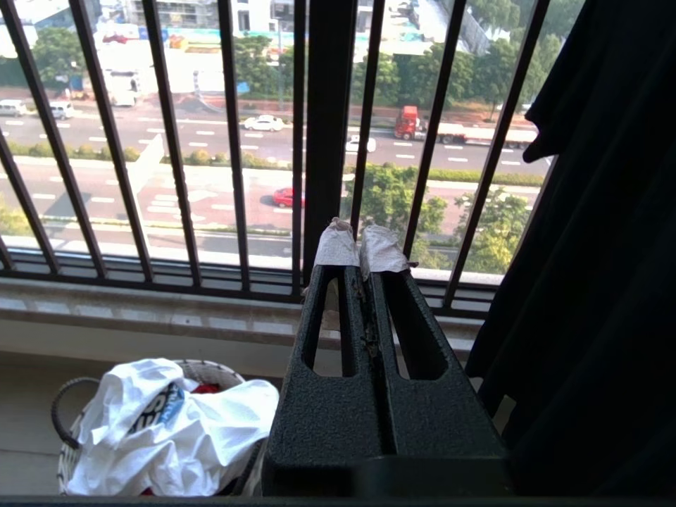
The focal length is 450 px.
Looking through the camera, the surface at (463, 258) is about 105.3 centimeters away.
The distance between the lens and the surface at (226, 232) is 109.3 centimeters.
The z-distance from the camera to the surface at (406, 65) is 80.4 centimeters.
Comparing the surface at (291, 154) with the surface at (586, 138), the object at greater depth is the surface at (291, 154).
Relative to the camera, the surface at (41, 298) sits at a depth of 115.4 centimeters.
The estimated distance from the surface at (586, 138) to the surface at (406, 65) is 41.3 centimeters.
